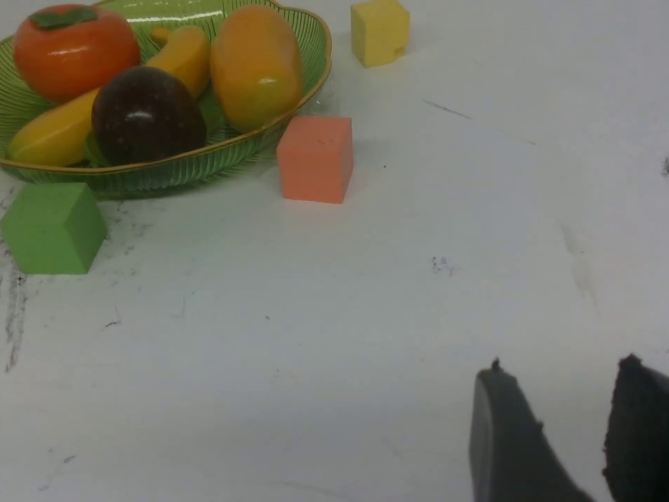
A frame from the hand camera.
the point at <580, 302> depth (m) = 0.30
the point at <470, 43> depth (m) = 0.50
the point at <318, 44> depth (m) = 0.44
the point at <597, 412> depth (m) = 0.26
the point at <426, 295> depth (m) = 0.31
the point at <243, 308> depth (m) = 0.31
